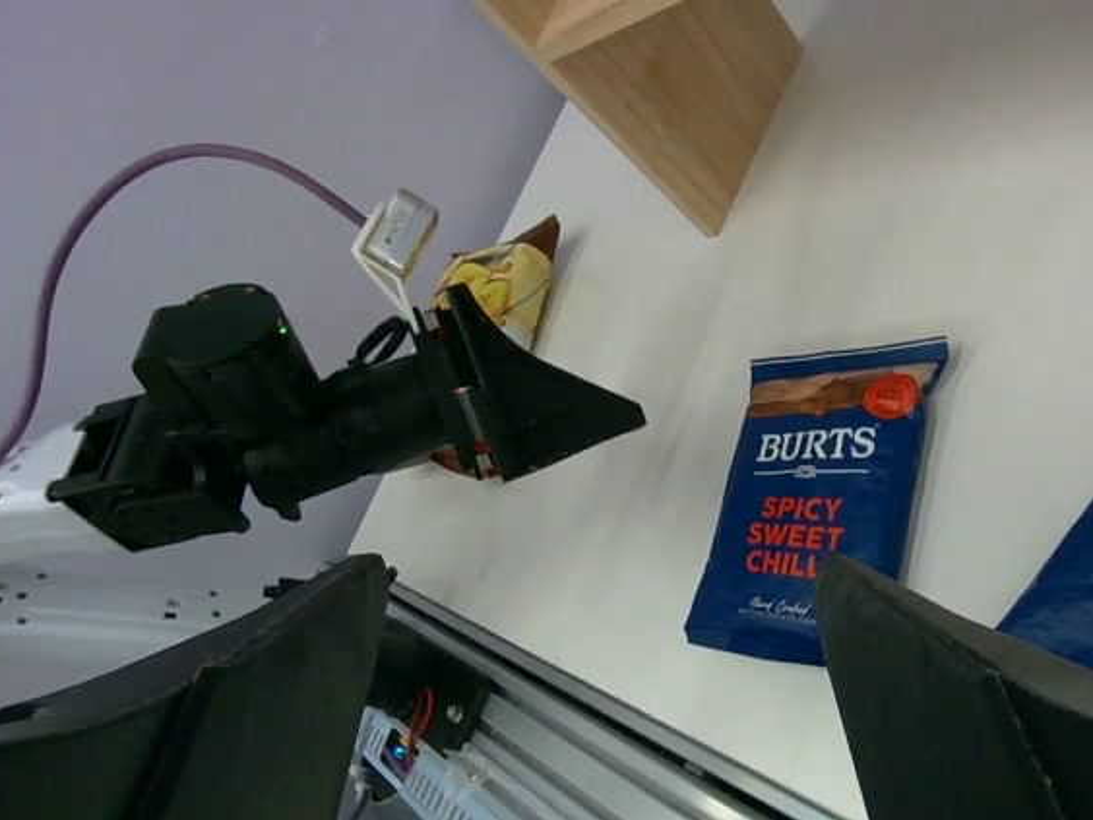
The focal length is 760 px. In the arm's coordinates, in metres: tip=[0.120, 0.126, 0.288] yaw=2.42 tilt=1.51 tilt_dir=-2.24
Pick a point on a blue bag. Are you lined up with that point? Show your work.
Blue bag: at (834, 435)
Where the gripper would land if lowered vertically: (1059, 798)
Gap right in the picture: about -0.048 m
Gap up in the picture: about 0.201 m
Picture right, in the arm's axes = (cos(yaw), sin(yaw)) = (cos(2.42), sin(2.42)) = (-0.751, 0.661)
Picture up, in the arm's axes = (-sin(yaw), cos(yaw)) = (-0.661, -0.751)
Move = gap right * picture right + gap up * picture up = -0.048 * (-0.751, 0.661) + 0.201 * (-0.661, -0.751) = (-0.097, -0.183) m
New position = tip + move = (0.120, 0.126) + (-0.097, -0.183) = (0.023, -0.057) m
Distance to move = sqrt((-0.097)^2 + (-0.183)^2) = 0.207 m
Lined up (within 0.02 m)? 0.207 >= 0.02, so no
